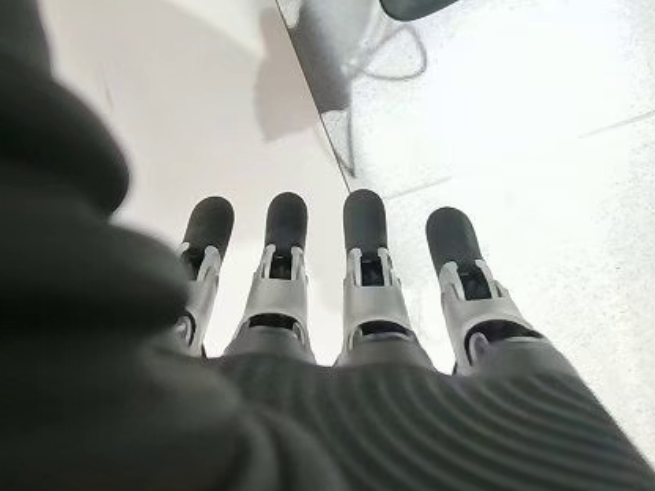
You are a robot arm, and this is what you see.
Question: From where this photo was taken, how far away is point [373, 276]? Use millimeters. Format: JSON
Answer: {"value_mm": 113}

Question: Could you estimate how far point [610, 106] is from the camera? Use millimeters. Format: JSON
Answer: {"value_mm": 557}

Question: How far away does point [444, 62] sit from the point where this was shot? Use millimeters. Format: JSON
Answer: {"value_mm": 568}

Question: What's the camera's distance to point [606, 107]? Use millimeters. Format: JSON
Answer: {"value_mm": 558}

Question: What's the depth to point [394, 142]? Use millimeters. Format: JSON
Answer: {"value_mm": 603}

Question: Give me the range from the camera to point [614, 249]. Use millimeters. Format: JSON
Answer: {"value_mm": 602}

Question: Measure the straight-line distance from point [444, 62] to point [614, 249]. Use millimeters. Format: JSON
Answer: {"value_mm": 306}

